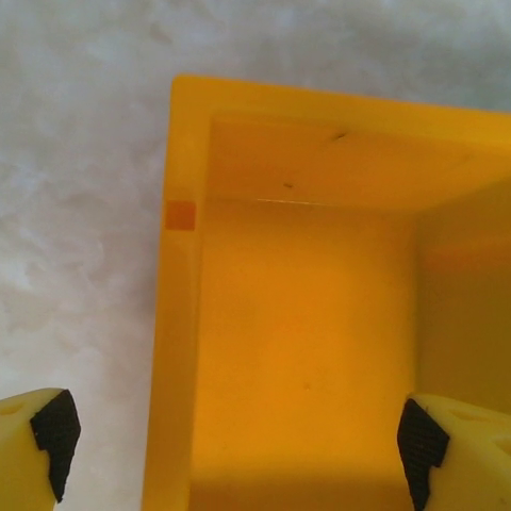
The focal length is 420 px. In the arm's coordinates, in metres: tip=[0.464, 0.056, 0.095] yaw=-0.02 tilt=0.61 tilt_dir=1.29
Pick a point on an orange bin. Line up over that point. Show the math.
Orange bin: at (175, 320)
Going straight down, the gripper lands at: (201, 369)
Gap right in the picture ≈ -0.014 m
Gap up in the picture ≈ 0.020 m
Picture right, in the arm's axes = (cos(yaw), sin(yaw)) = (cos(-0.02), sin(-0.02)) = (1.000, -0.020)
Picture up, in the arm's axes = (-sin(yaw), cos(yaw)) = (0.020, 1.000)
Move = gap right × picture right + gap up × picture up = -0.014 × (1.000, -0.020) + 0.020 × (0.020, 1.000) = (-0.014, 0.020) m
Goal = tip + move = (0.464, 0.056) + (-0.014, 0.020) = (0.450, 0.076) m
Distance to move = √((-0.014)² + 0.020²) = 0.024 m
Lined up before the move (within 0.02 m)? 0.024 ≥ 0.02, so no
